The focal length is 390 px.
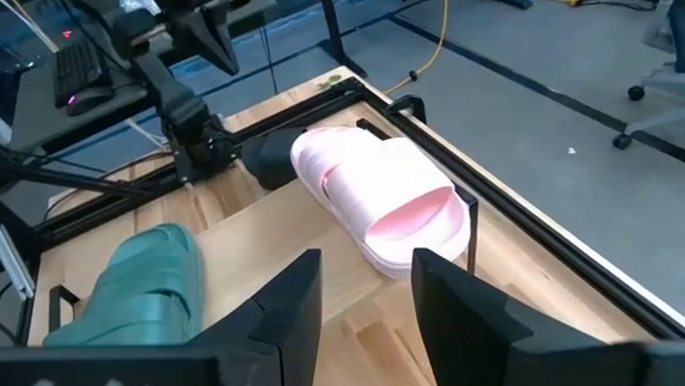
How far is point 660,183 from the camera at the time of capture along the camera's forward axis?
1.658 metres

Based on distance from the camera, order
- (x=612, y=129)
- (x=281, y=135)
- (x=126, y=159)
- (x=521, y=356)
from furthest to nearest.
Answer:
(x=126, y=159)
(x=612, y=129)
(x=281, y=135)
(x=521, y=356)

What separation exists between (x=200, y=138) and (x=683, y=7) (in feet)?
6.160

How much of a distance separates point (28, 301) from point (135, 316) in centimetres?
53.7

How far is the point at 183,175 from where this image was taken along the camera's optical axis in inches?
30.89

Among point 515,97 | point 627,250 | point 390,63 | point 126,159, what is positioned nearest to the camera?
point 627,250

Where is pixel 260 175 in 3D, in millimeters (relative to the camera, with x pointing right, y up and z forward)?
(-147, 32, 691)

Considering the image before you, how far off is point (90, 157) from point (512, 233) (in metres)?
2.965

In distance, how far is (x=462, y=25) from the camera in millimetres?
3105

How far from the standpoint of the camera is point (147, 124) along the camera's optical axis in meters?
2.821

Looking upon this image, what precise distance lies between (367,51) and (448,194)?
300.5 cm

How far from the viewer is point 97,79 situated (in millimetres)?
1113

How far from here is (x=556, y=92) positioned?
7.375 ft

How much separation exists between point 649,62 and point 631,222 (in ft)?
4.205

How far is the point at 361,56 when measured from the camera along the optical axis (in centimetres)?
308.6

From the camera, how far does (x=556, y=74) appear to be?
2373 millimetres

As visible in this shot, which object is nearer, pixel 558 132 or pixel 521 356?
pixel 521 356

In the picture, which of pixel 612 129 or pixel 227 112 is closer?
pixel 612 129

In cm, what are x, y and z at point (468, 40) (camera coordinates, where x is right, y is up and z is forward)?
(93.2, 114.0, 292.0)

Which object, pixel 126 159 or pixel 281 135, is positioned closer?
pixel 281 135

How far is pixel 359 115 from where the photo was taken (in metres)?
0.844

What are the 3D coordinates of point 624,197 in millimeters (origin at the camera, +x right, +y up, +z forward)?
(1184, -20, 1642)

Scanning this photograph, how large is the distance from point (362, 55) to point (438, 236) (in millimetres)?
2993
